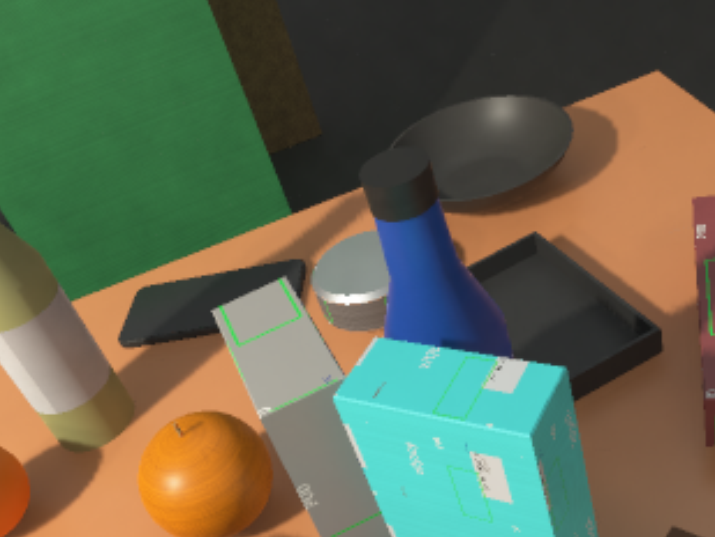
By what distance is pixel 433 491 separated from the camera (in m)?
0.38

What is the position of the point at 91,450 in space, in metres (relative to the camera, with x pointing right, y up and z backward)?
(-0.189, -0.130, -0.671)

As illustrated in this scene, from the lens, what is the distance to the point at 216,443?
0.54m

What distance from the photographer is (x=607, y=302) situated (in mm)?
626

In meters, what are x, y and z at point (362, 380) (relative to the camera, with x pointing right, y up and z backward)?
(0.002, -0.045, -0.376)

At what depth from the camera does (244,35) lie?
2342 mm

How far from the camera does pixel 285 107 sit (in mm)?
2460

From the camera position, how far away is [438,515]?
393 millimetres

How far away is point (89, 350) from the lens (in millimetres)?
649

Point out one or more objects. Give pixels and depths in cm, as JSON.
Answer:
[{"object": "bottle", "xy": [17, 304], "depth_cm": 60.0}, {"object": "box", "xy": [484, 489], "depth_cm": 36.3}]

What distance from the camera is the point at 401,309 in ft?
1.39
